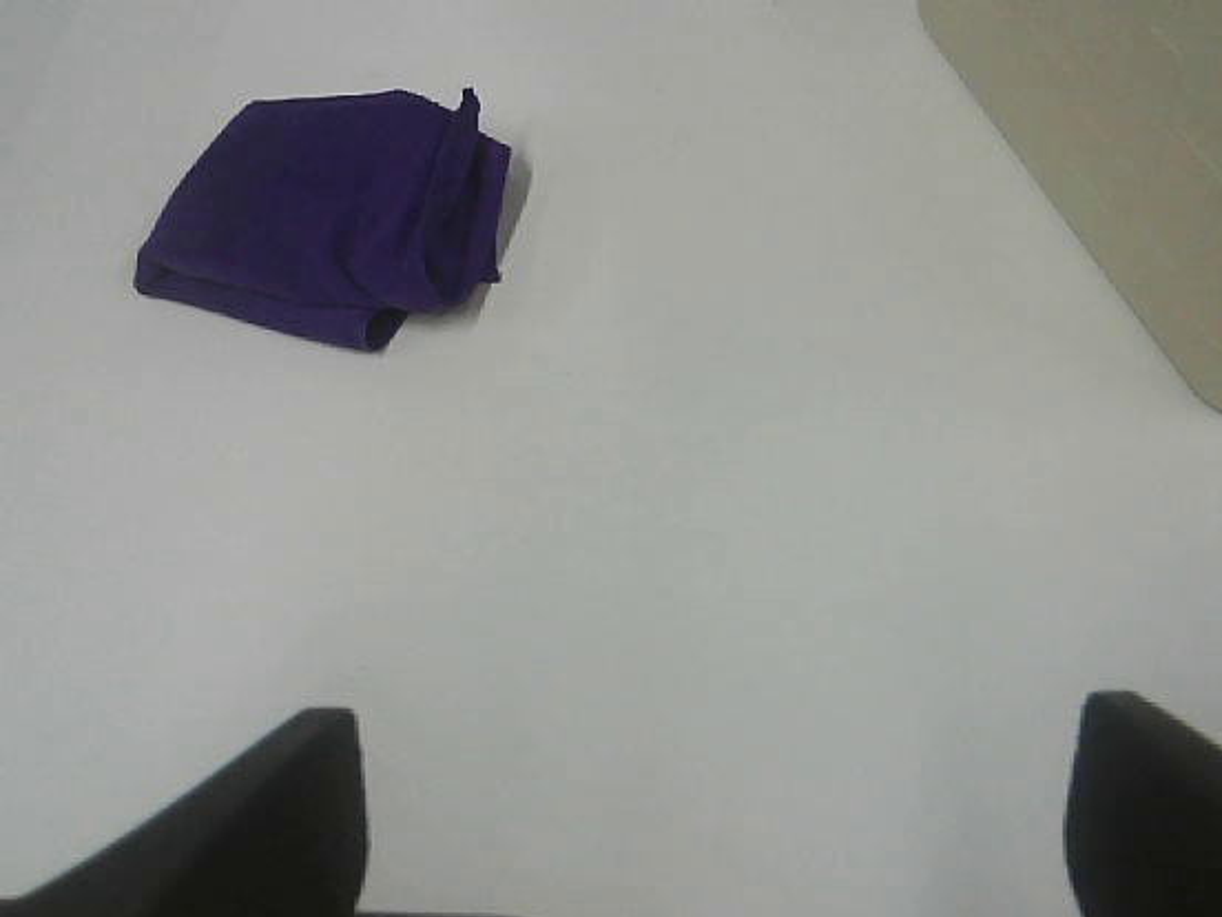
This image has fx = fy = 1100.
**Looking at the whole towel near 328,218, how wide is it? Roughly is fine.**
18 centimeters

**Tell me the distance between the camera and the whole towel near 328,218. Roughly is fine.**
56 centimeters

